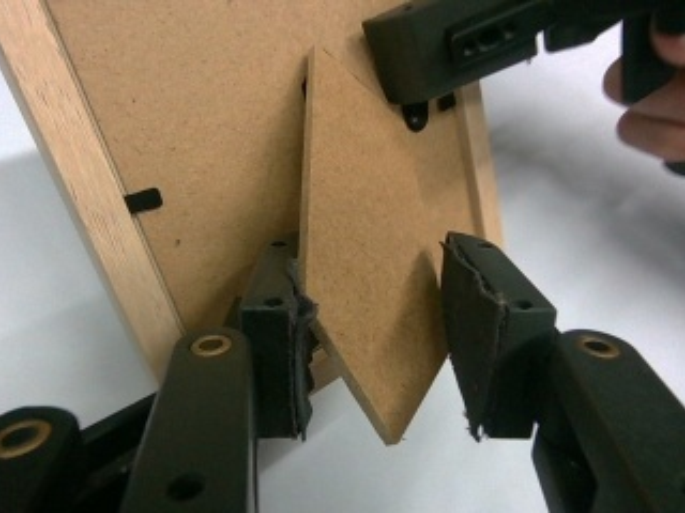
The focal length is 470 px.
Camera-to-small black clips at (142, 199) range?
~9.2 centimeters
